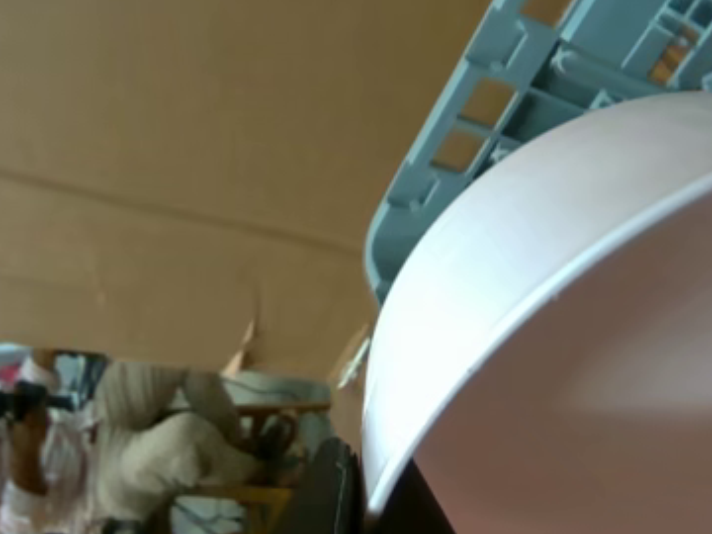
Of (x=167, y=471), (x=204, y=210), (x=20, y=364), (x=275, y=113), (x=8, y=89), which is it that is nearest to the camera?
(x=8, y=89)

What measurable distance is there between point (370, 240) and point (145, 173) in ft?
0.526

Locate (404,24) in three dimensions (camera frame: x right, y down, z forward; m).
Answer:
(0.031, -0.156, 0.409)

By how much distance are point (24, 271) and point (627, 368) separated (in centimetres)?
43.0

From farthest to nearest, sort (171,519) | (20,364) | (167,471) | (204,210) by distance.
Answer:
1. (20,364)
2. (171,519)
3. (167,471)
4. (204,210)

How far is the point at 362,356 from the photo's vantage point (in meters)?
0.588

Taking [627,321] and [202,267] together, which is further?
[202,267]

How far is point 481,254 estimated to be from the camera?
83mm

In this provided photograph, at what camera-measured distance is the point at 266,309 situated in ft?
1.725

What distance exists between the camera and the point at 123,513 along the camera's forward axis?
5.249 feet

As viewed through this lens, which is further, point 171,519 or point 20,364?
point 20,364

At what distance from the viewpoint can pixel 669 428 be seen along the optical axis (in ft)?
0.425

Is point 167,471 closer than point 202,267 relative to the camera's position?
No

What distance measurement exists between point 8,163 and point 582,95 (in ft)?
1.135

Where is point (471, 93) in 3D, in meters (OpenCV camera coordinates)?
(0.063, -0.094, 0.345)

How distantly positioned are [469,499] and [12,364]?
6.687 ft

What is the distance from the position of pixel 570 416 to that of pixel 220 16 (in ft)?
1.085

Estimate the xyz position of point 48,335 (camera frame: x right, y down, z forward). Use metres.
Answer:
(-0.231, 0.051, 0.485)

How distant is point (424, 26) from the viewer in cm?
41.3

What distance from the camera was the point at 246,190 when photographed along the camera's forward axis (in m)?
0.455

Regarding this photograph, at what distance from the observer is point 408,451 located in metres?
0.072

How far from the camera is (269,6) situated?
0.382 meters

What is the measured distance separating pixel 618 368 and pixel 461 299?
0.062 meters
